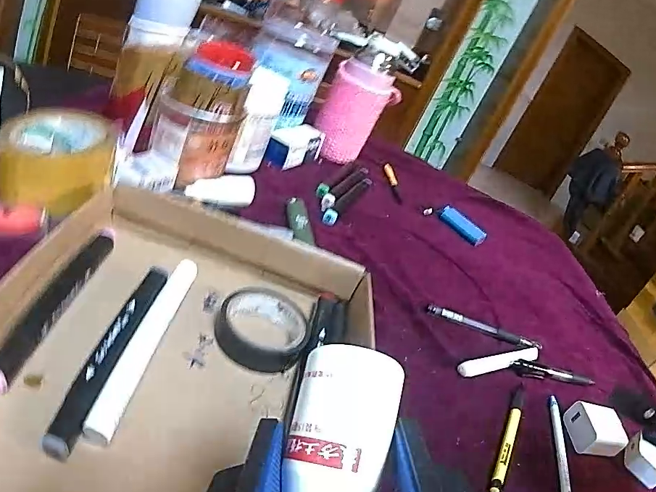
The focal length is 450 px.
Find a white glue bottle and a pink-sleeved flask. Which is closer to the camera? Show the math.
White glue bottle: pixel (341, 427), depth ≈ 10.8 cm
Pink-sleeved flask: pixel (358, 109), depth ≈ 55.3 cm
Depths: 10.8 < 55.3
Closer: white glue bottle
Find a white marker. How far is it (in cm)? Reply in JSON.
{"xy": [142, 351], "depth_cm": 22.4}
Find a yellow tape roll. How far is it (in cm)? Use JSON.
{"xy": [54, 162], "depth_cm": 26.9}
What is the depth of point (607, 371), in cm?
50.5
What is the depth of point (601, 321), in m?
0.621
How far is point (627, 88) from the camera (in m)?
3.751
